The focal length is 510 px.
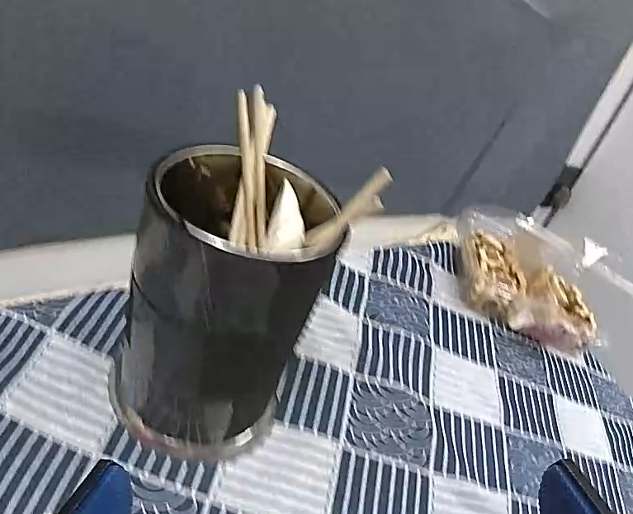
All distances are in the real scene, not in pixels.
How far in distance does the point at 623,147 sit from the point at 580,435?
541 mm

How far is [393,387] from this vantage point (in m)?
0.400

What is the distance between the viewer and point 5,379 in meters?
0.276

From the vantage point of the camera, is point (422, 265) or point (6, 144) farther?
point (422, 265)

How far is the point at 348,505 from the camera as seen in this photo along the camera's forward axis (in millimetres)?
296

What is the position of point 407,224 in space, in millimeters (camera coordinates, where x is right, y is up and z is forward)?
(115, 42, 640)

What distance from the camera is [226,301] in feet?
0.719

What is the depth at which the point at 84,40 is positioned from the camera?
29.6 cm

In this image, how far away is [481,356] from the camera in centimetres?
48.0

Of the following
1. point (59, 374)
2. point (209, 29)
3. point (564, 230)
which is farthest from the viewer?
point (564, 230)

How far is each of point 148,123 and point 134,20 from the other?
8.6cm

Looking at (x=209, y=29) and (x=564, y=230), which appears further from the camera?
(x=564, y=230)

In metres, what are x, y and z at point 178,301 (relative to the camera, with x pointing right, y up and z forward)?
(-0.062, -0.019, 0.221)

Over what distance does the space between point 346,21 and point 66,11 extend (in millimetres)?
223

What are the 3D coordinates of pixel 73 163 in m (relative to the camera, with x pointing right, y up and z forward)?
(-0.183, 0.075, 0.351)

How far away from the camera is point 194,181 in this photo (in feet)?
0.871

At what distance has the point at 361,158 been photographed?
0.522 meters

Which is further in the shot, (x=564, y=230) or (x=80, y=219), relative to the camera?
(x=564, y=230)

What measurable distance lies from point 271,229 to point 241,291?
0.047 meters

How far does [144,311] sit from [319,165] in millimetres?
296

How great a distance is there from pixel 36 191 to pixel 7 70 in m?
0.103

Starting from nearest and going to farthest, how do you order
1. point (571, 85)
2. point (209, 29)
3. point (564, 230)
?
point (209, 29) < point (571, 85) < point (564, 230)

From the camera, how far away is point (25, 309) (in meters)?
0.325
